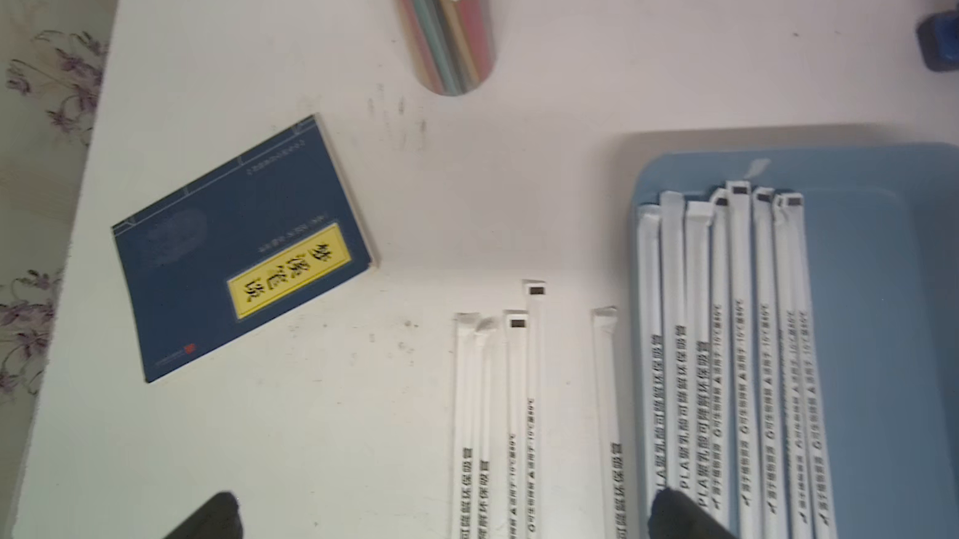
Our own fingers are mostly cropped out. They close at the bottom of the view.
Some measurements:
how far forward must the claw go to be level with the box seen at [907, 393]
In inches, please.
About 4.9 inches, forward only.
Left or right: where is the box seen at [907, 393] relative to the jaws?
right
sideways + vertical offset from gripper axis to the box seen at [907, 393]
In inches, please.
The gripper should go 10.3 inches to the right and 3.0 inches down.
